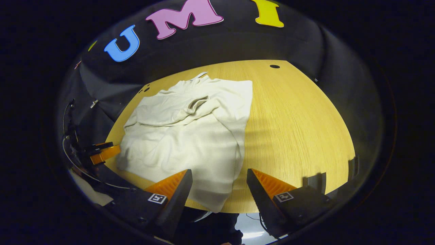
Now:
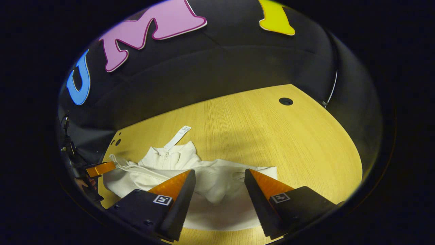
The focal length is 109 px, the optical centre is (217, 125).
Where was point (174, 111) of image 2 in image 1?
[197, 68]
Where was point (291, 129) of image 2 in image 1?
[269, 77]
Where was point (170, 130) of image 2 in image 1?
[194, 76]
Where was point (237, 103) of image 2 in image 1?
[240, 65]
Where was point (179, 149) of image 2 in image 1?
[200, 81]
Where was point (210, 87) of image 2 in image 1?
[224, 54]
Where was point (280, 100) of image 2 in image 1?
[270, 66]
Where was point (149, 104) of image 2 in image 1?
[181, 62]
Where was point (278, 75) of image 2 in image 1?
[272, 52]
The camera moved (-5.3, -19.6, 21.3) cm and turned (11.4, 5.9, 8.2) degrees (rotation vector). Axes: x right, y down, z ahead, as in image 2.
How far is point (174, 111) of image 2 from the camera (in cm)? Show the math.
In image 1: (197, 68)
Lens distortion: too large to triangulate
Depth by eye ≈ 47.4 cm
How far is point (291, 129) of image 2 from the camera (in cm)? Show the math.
In image 1: (269, 77)
Lens distortion: too large to triangulate
Depth by eye ≈ 26.0 cm
